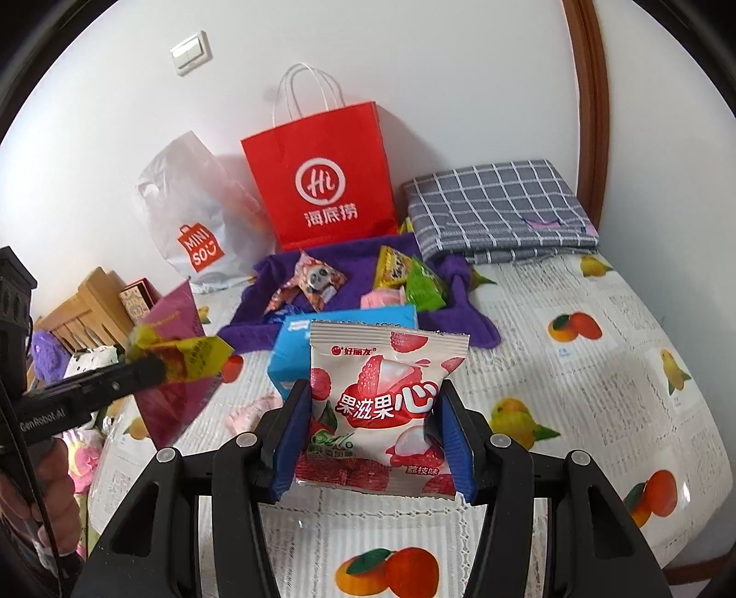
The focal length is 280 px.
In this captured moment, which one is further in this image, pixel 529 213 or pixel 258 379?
pixel 529 213

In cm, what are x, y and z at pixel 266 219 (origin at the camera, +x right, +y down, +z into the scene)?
(-21.9, -19.1, 52.7)

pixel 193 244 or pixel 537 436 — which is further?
pixel 193 244

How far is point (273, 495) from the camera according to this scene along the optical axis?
0.204 feet

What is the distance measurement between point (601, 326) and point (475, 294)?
0.187 meters

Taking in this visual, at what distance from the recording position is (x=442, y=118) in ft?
1.467

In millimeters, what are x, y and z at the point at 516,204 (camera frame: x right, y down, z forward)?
(266, -202, 455)

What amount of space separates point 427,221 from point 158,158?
0.478 m

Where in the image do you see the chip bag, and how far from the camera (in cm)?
[171, 367], 14.2 cm

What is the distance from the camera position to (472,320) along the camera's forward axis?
0.312 m

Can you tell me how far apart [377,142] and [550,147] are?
39.9 cm

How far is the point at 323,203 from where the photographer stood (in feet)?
1.509

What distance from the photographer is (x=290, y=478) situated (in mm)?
75

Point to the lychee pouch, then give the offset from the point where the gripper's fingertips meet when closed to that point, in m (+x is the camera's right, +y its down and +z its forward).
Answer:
(381, 400), offset (0.002, -0.004, -0.026)

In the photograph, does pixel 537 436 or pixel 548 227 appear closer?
pixel 537 436

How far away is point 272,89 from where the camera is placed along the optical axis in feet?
1.294

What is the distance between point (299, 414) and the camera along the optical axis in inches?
3.65

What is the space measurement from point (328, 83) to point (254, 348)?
0.488 metres

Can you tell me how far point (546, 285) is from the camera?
1.198 ft
